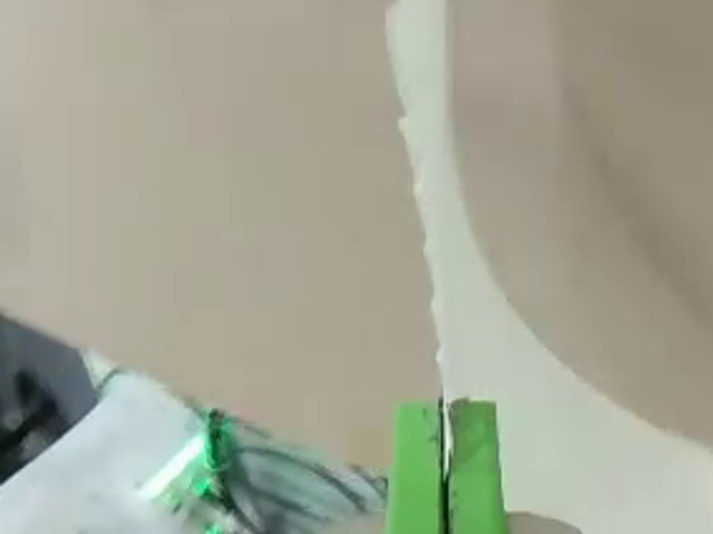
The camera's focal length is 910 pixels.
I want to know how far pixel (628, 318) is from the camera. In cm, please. Maybe 34.1 cm.
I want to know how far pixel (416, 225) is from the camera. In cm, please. Estimated at 38.6 cm.
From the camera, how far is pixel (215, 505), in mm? Estimated at 889 mm.
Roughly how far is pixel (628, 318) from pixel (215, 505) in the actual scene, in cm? Straight line: 64.0 cm.
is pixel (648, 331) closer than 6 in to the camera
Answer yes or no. No.
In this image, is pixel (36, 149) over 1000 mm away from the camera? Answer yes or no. No.
